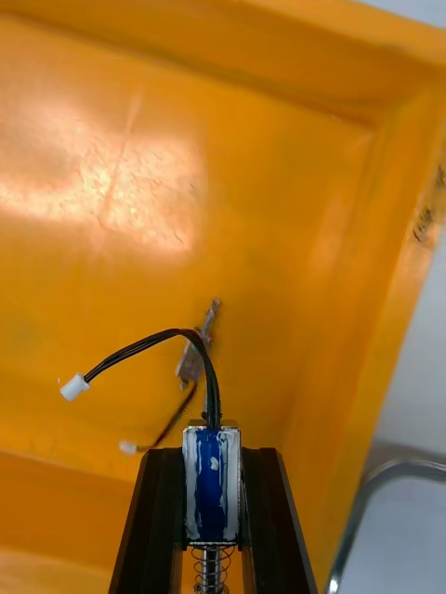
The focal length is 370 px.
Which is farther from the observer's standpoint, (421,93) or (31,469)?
(31,469)

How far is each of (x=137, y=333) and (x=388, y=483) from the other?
0.203 meters

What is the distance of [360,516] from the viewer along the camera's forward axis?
252 millimetres

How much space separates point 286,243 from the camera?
236 millimetres

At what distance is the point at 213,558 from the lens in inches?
3.71

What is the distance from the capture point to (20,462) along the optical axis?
23.9 centimetres

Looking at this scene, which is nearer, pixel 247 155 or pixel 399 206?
pixel 399 206

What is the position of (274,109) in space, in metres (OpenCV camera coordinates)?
(0.038, -0.112, 0.227)

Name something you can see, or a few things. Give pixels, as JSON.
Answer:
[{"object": "thin black cable", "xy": [139, 350]}]

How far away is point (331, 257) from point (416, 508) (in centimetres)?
18.9

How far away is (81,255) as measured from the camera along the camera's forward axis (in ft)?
0.758

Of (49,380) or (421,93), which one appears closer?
(421,93)

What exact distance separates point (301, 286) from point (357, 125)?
0.107 meters

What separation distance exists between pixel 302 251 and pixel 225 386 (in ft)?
0.334

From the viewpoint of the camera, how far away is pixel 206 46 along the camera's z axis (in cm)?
19.8

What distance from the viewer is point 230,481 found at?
0.306 ft

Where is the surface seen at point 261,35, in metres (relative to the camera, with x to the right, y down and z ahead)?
(0.023, -0.125, 0.178)

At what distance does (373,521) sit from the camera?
0.255 metres
